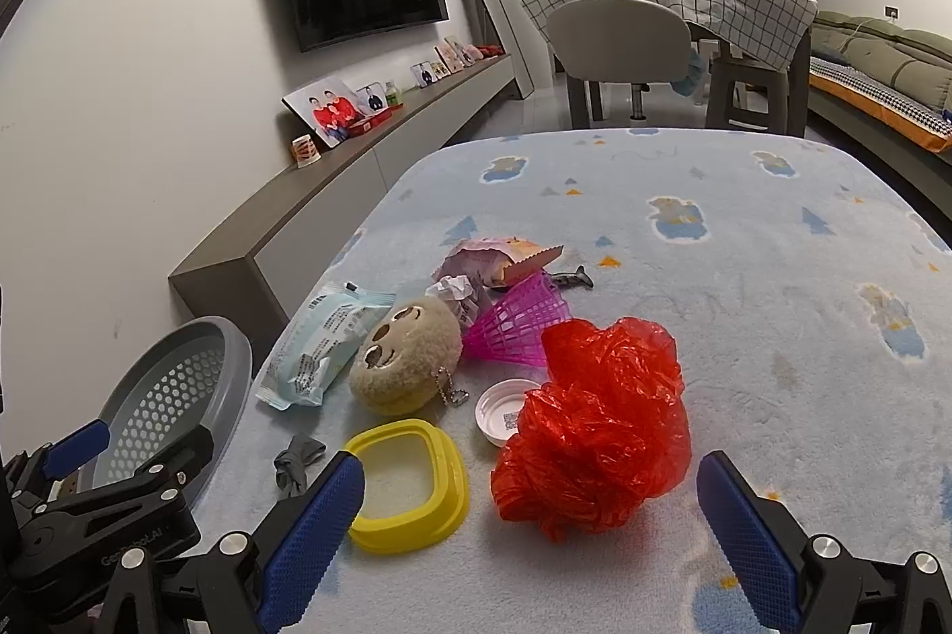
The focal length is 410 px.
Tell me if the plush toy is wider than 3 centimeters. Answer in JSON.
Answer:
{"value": true}
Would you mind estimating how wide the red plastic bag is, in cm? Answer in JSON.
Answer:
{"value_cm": 6.8}
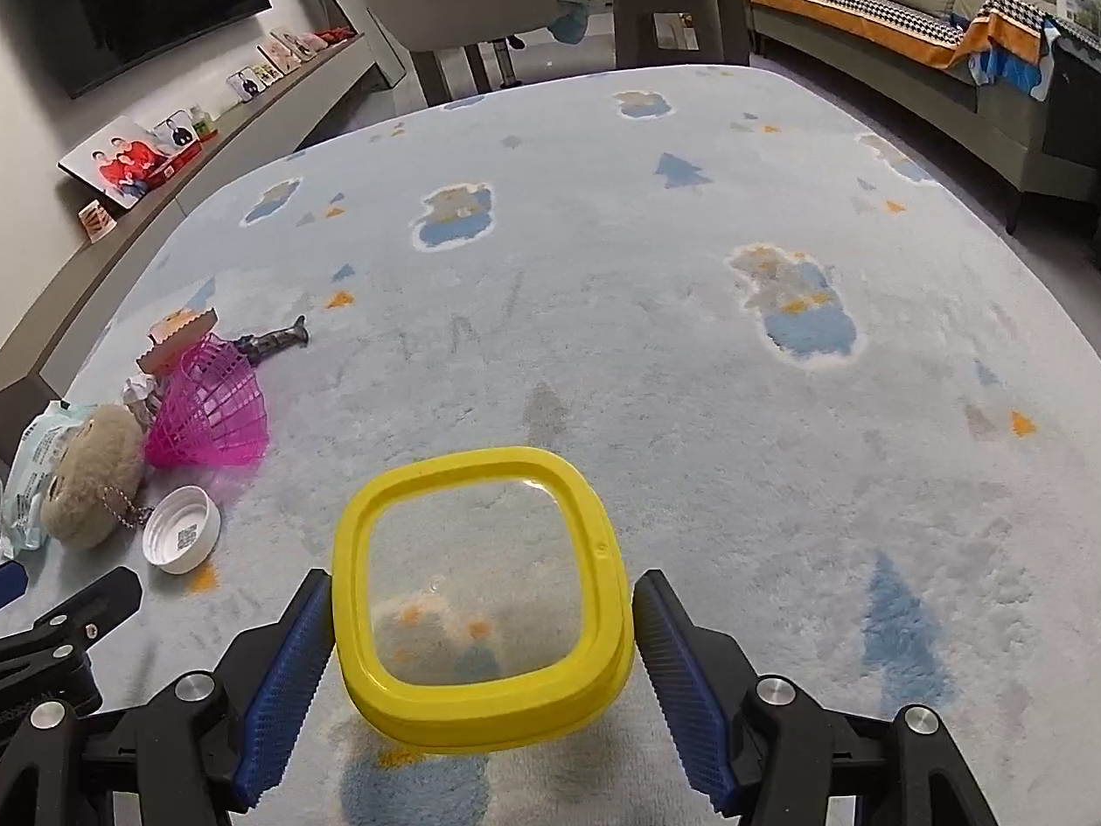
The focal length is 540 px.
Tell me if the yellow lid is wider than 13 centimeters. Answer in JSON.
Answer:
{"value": false}
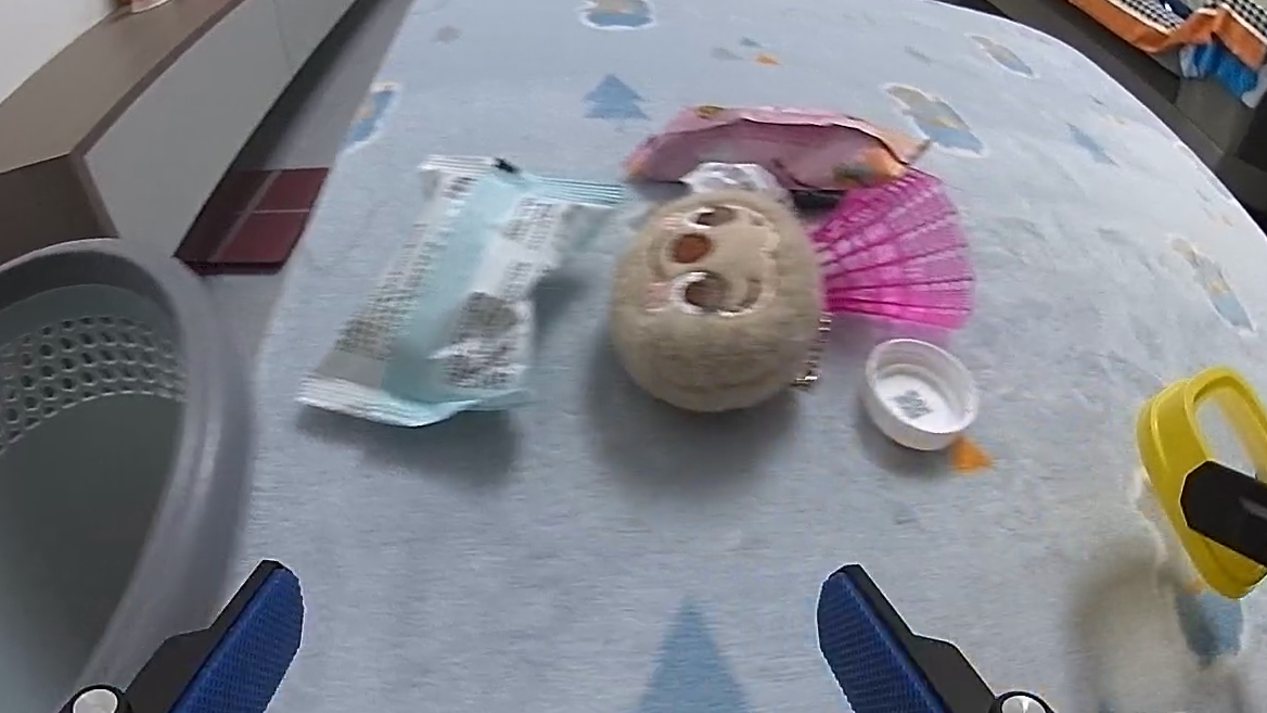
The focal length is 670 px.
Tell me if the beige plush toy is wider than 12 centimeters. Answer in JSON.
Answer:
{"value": false}
